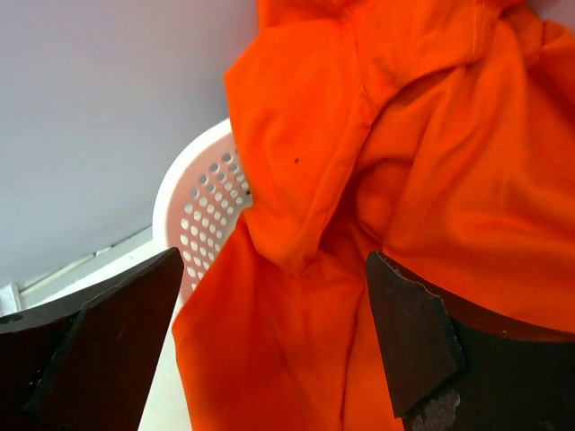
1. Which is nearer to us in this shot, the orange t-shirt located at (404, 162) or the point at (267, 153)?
orange t-shirt located at (404, 162)
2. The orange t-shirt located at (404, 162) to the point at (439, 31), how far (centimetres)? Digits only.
6.0
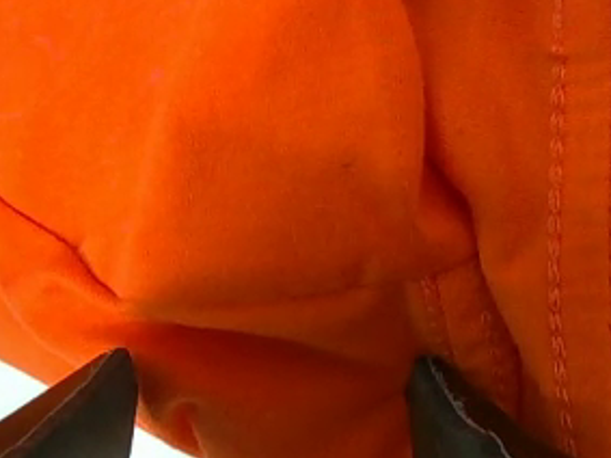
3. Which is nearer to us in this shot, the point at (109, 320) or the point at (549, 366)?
point at (549, 366)
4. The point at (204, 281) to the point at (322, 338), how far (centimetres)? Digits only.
2.2
